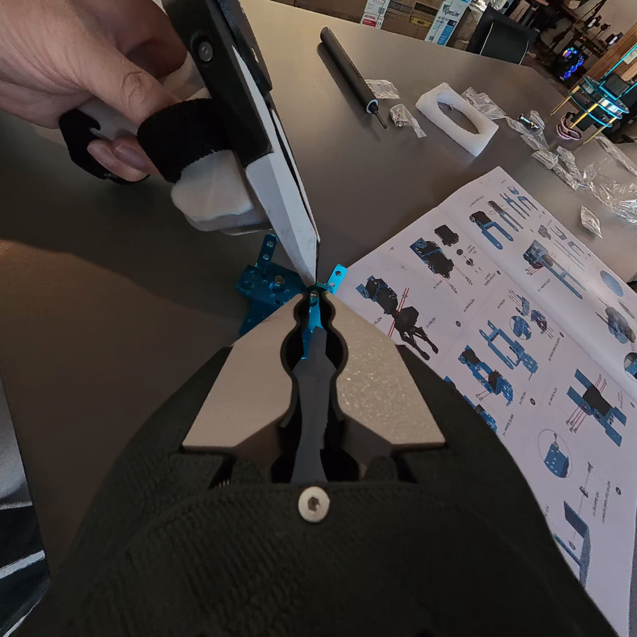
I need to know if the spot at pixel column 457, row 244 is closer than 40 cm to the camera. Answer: Yes.
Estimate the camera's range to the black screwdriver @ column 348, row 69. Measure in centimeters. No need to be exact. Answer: 34 cm.
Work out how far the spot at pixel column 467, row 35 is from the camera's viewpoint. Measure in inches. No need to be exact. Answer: 122 in.
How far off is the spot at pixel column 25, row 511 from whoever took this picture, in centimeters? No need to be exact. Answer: 16 cm.
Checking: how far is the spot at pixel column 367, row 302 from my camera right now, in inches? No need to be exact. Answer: 8 in.
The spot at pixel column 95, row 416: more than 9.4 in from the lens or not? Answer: No.
